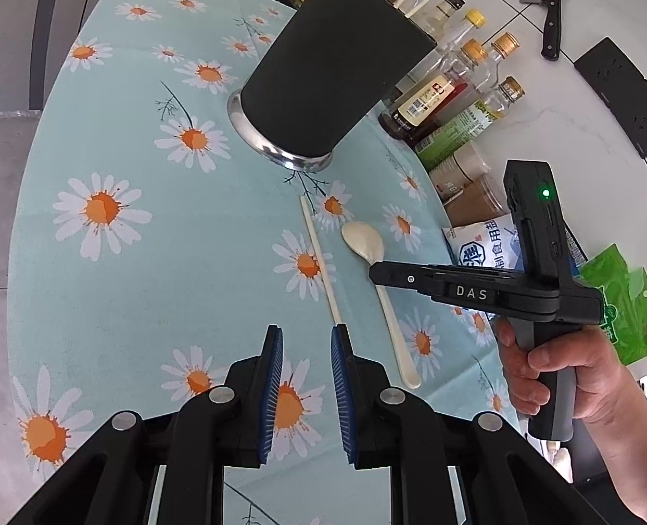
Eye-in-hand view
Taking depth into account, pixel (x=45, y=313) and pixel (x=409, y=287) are 24.0 centimeters apart.
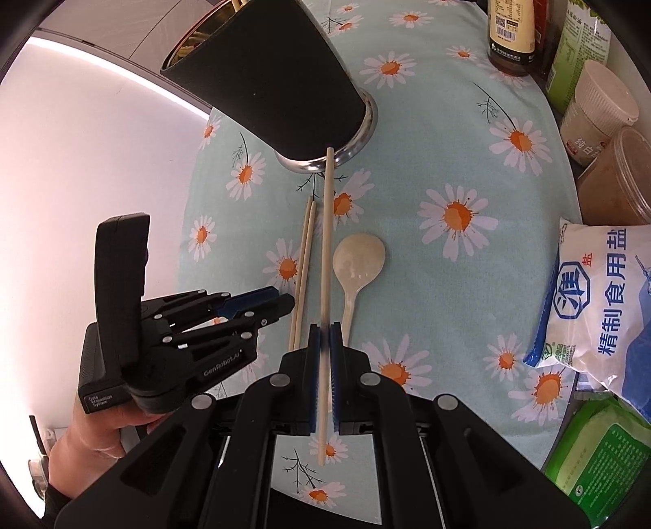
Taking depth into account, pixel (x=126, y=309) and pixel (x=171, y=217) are 148.8 centimeters apart.
